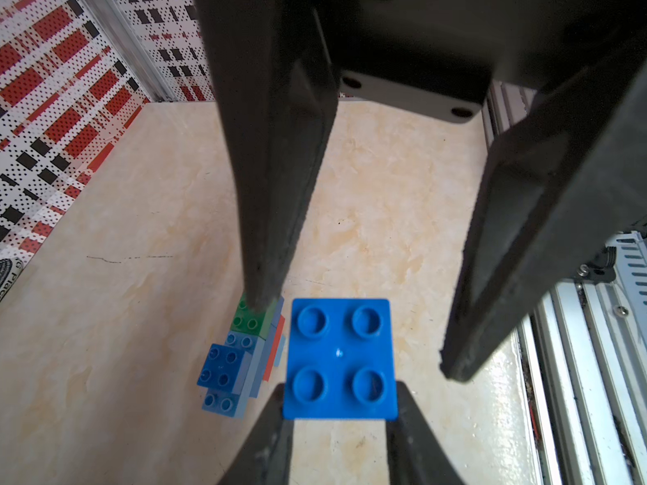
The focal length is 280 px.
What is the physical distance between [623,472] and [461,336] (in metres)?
0.33

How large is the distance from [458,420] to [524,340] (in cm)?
11.6

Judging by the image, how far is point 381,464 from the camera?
26.5 cm

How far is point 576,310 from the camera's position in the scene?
0.29m

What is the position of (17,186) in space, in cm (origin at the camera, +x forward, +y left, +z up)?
(47.9, 49.7, 8.6)

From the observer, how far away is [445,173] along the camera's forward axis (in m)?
0.42

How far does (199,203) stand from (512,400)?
0.49 meters

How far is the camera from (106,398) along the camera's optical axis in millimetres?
339

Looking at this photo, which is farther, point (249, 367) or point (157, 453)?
point (157, 453)

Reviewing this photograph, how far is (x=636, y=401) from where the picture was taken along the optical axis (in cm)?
24.9

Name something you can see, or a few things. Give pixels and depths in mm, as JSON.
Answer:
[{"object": "blue two-by-two brick", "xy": [339, 359], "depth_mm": 82}, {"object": "marbled beige tabletop", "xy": [110, 338], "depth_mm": 376}, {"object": "blue toy brick", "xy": [238, 363], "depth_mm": 237}]

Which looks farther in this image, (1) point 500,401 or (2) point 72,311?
(2) point 72,311

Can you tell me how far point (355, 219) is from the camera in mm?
404

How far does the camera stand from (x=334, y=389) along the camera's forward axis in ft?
0.26

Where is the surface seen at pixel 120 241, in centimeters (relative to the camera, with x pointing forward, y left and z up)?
(45.4, 31.9, 0.1)

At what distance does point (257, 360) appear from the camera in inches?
10.53

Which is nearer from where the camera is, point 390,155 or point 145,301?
point 145,301

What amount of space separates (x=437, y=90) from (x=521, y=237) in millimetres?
51
